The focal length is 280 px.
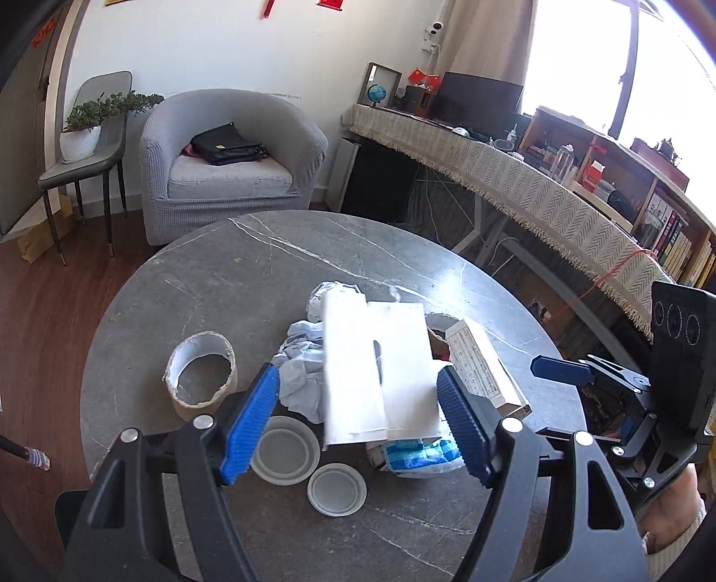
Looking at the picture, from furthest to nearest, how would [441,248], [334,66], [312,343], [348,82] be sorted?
[348,82] → [334,66] → [441,248] → [312,343]

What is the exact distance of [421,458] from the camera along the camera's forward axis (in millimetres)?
115

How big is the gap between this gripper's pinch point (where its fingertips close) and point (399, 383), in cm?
2.6

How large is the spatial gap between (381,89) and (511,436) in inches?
68.77

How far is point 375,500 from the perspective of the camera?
0.124m

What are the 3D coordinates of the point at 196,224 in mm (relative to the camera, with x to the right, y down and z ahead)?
(-580, -263, 861)

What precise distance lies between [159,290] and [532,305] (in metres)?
1.236

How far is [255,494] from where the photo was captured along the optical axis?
0.110m

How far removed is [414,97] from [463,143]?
0.822m

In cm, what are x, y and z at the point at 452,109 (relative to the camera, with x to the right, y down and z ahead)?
(57.7, -111.2, 128.0)

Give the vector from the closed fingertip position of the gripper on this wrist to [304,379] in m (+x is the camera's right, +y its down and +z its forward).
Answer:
(-0.028, 0.011, 0.015)

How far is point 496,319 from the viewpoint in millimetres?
298

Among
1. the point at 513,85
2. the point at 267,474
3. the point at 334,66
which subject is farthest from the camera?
the point at 334,66

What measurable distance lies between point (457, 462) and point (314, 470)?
0.258ft

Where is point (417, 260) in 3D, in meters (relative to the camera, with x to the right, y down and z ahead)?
(0.081, -0.047, 0.351)

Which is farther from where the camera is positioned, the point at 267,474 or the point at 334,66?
the point at 334,66

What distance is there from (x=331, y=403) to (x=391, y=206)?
5.660 ft

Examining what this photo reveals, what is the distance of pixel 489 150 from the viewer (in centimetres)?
76.8

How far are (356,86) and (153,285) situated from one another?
1.678m

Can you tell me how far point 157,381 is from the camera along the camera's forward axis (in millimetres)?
137

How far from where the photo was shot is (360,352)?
119 mm

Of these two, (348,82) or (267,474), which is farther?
(348,82)

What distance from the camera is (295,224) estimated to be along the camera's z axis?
0.335 metres

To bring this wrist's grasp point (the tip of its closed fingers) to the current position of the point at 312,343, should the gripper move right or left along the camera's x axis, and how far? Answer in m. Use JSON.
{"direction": "left", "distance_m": 0.025}

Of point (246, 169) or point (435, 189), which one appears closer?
point (246, 169)

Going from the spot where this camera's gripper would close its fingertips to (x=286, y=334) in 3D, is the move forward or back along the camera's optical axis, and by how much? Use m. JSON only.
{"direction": "forward", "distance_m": 0.071}

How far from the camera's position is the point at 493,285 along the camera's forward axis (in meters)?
0.365
